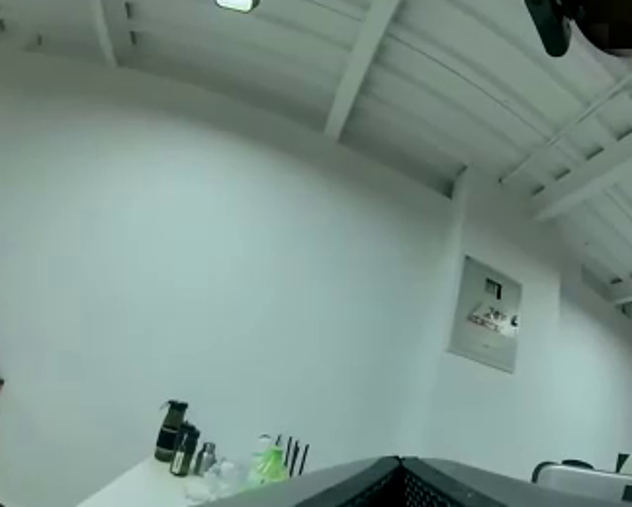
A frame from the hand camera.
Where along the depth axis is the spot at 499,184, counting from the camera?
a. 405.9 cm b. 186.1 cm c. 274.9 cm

b.

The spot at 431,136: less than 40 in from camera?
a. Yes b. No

b.

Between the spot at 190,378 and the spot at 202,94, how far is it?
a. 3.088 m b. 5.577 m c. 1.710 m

c.

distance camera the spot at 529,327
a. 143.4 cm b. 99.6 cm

a.

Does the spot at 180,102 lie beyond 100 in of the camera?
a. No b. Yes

a.

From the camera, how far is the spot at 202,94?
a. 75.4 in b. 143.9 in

a.

